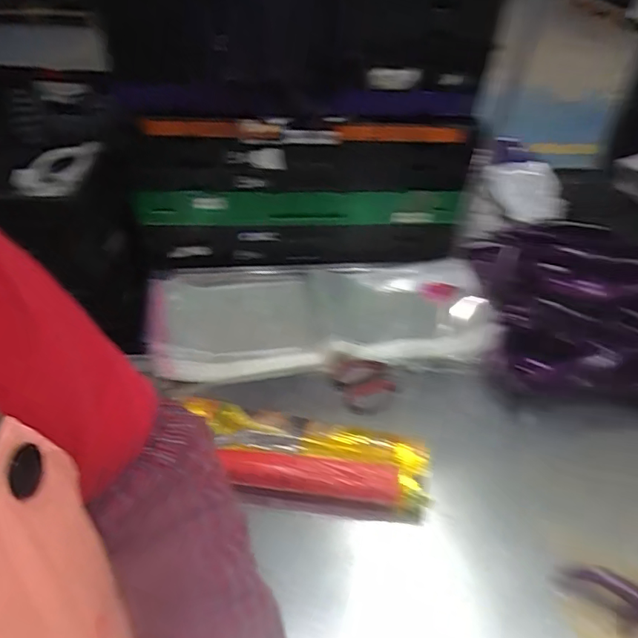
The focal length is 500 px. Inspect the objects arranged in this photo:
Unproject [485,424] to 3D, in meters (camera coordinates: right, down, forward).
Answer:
(0.247, 0.157, 0.746)

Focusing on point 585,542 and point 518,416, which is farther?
point 518,416

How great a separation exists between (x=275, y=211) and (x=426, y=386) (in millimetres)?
417

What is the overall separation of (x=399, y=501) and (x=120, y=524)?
1.204 feet

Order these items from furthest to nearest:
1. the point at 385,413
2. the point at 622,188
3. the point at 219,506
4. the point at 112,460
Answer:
the point at 622,188, the point at 385,413, the point at 219,506, the point at 112,460

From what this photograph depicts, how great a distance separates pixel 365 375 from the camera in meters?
0.795

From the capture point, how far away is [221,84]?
76.4 centimetres

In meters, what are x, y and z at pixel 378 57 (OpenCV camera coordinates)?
(0.096, -0.422, 0.810)

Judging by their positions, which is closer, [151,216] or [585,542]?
[585,542]

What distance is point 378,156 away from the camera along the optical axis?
2.886 feet

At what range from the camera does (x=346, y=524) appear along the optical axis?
2.057 feet

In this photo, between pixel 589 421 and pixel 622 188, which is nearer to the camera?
pixel 589 421

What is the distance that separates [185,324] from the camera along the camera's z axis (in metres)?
0.875

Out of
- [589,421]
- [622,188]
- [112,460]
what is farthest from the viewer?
[622,188]

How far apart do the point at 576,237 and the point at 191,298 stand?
69.0cm

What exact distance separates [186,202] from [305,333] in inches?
12.15

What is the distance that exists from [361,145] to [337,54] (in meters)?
0.156

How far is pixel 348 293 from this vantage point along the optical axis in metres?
0.904

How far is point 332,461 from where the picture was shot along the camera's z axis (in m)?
0.630

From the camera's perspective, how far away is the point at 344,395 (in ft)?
2.537

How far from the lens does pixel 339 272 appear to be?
963 millimetres

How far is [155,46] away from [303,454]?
64.3cm

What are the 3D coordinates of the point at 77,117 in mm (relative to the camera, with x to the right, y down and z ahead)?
(-667, -557, 1387)
